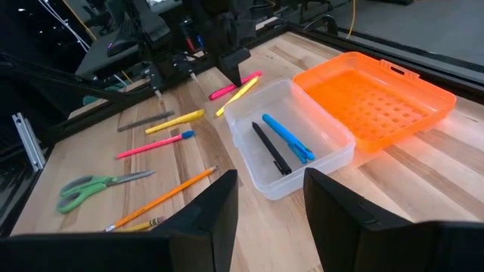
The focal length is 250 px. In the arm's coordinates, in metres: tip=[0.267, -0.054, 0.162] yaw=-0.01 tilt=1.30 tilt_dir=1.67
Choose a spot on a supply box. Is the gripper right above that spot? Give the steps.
Supply box: at (278, 160)
Going straight down, the gripper lands: below the picture
Offset right in the picture ~ -0.022 m
Offset up in the picture ~ 0.175 m
Picture right, in the arm's axes = (cos(yaw), sin(yaw)) = (cos(-0.01), sin(-0.01)) = (1.000, -0.010)
Picture up, in the arm's axes = (-sin(yaw), cos(yaw)) = (0.010, 1.000)
Move = offset right * picture right + offset up * picture up = -0.022 * (1.000, -0.010) + 0.175 * (0.010, 1.000) = (-0.020, 0.175) m
New position = tip + move = (0.267, -0.054) + (-0.020, 0.175) = (0.247, 0.121) m
Distance to move = sqrt((-0.020)**2 + 0.175**2) = 0.176 m
Lined up (within 0.02 m)? 0.176 >= 0.02, so no
